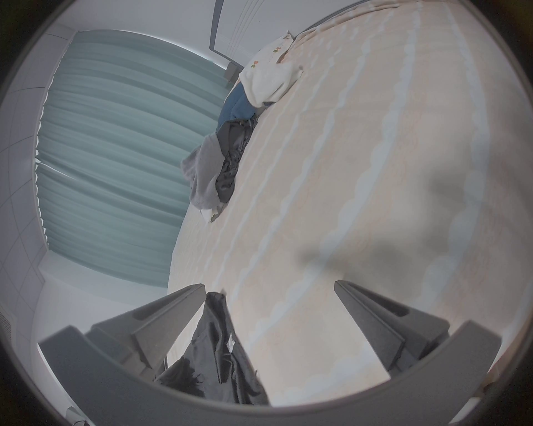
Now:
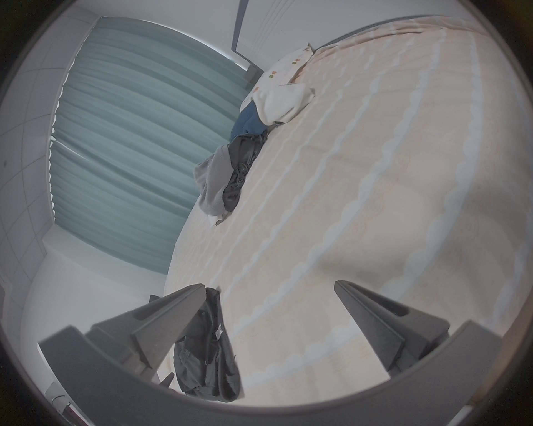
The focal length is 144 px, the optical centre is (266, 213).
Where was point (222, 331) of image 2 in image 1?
[235, 342]
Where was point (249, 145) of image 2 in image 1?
[239, 131]
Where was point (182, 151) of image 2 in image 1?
[169, 158]
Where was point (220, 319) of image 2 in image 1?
[229, 327]
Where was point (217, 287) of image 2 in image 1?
[221, 289]
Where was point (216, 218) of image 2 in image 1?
[210, 212]
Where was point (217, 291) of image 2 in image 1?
[222, 295]
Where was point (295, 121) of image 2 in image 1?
[287, 96]
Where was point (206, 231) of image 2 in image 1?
[202, 231]
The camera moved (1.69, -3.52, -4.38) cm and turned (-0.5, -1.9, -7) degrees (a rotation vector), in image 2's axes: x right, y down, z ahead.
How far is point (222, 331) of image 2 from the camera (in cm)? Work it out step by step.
Same point in image 1: (235, 342)
Lens distortion: too large to triangulate
Depth ≈ 20.8 cm
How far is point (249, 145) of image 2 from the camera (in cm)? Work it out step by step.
Same point in image 1: (239, 131)
Lens distortion: too large to triangulate
Depth ≈ 41.8 cm
